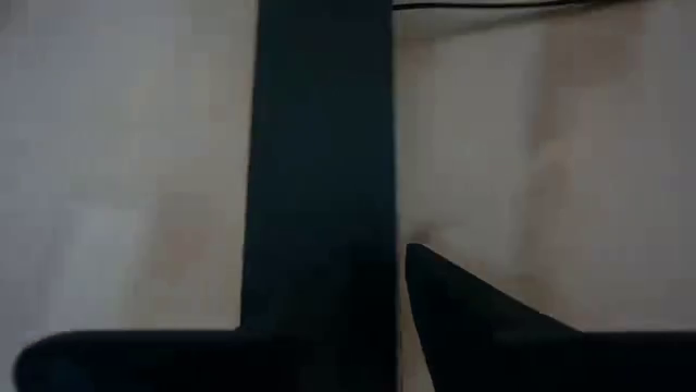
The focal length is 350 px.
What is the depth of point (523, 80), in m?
0.14
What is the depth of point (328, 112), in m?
0.14
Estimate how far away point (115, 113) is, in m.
0.18
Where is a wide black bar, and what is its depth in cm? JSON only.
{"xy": [320, 246], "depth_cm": 12.9}
